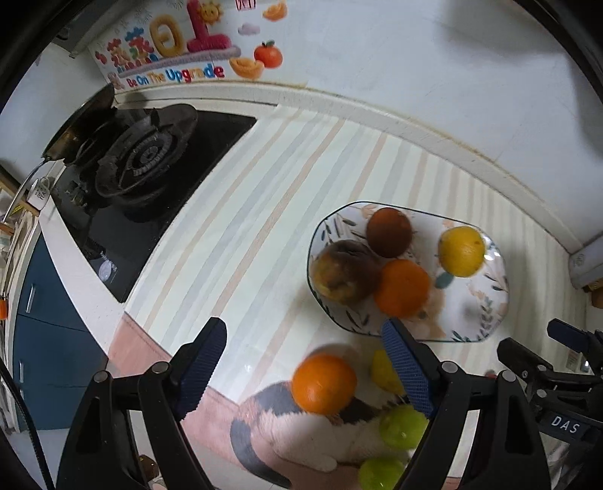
<question>How far into the scene is the orange @ (324, 383), counting from the camera?</question>
<answer>18.7 centimeters</answer>
<question>How far into the scene is the spot at pixel (312, 231), counting from the camera?</question>
<answer>29.5 centimeters</answer>
<question>How far into the scene is the spot at pixel (471, 174), counting from the camera?</question>
<answer>32.3 centimeters</answer>
<question>How far into the scene is the spot at pixel (208, 252), counting from the camera?</question>
<answer>29.2 centimeters</answer>
<question>How far into the scene is the spot at pixel (262, 285), counting from the camera?</question>
<answer>27.3 centimeters</answer>
